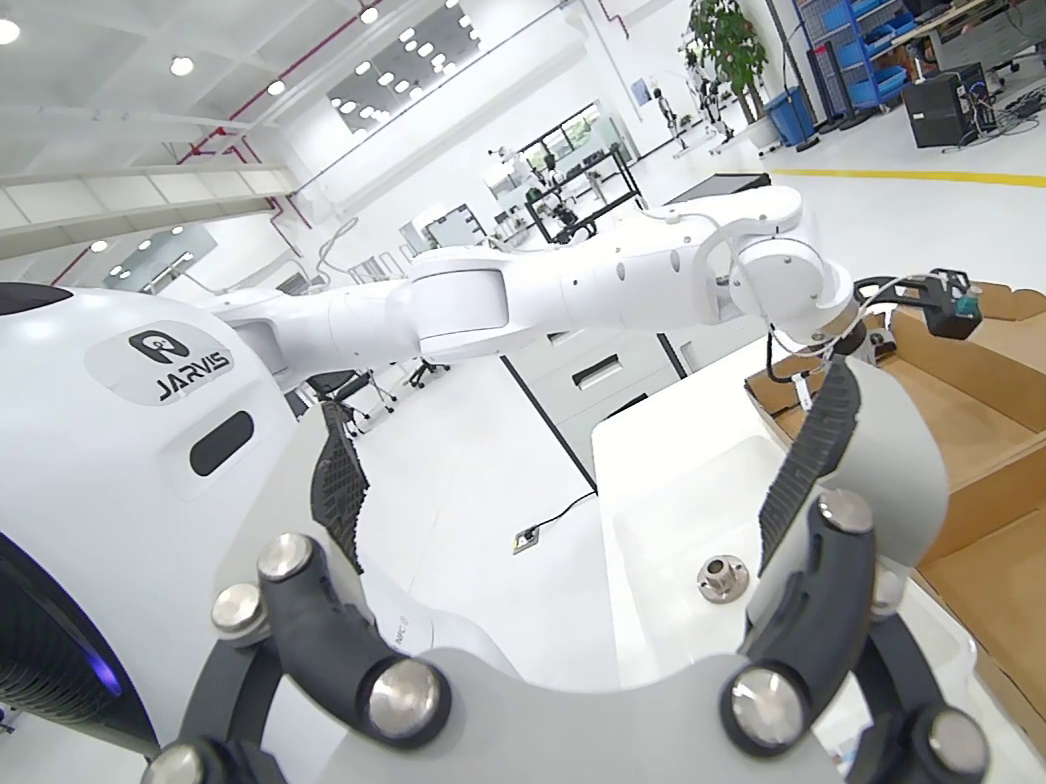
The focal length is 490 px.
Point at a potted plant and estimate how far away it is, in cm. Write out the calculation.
Location: (720, 28)
Edges: (713, 64), (756, 37)
Apparent size = sqrt((756 - 713)**2 + (64 - 37)**2) = 51 px
Physical size ~ 43.7 cm
Depth = focal length * physical size / apparent size = 490 * 43.7 / 51 = 419.9 cm
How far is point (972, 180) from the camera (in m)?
2.49
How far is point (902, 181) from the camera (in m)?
2.99
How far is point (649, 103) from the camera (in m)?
5.97
